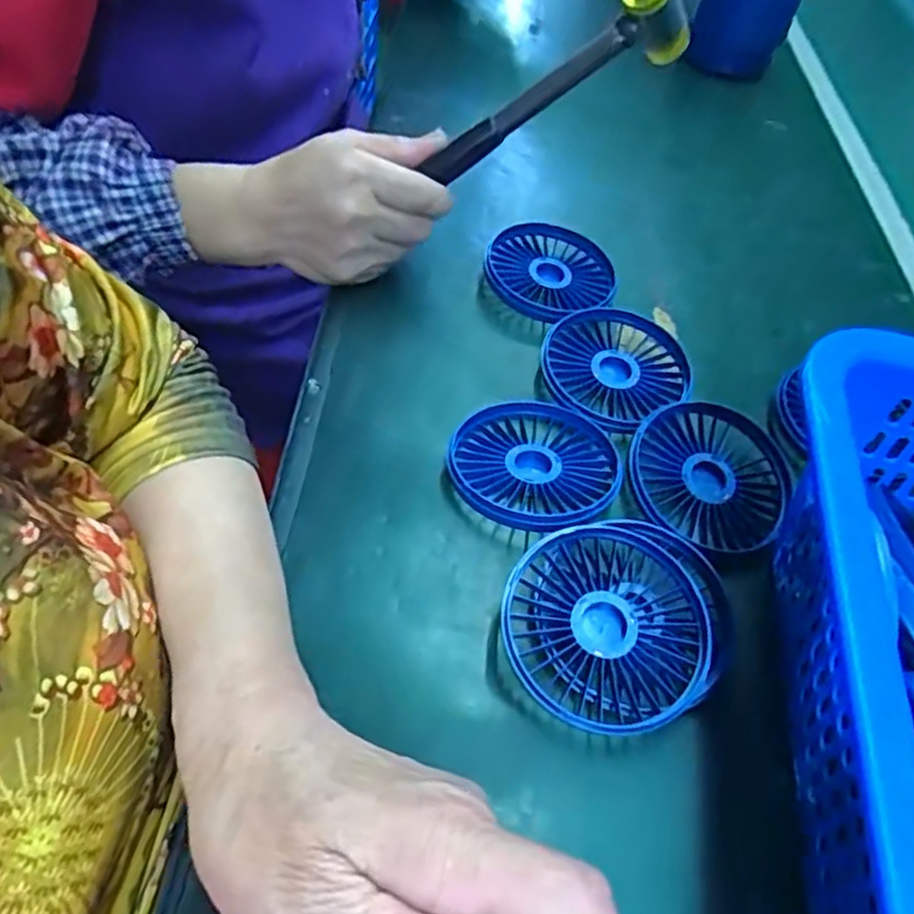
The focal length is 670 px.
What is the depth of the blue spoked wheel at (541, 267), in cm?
44.5
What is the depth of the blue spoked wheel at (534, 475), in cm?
34.7
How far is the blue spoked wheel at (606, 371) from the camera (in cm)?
40.3
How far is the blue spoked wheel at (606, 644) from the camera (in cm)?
29.6
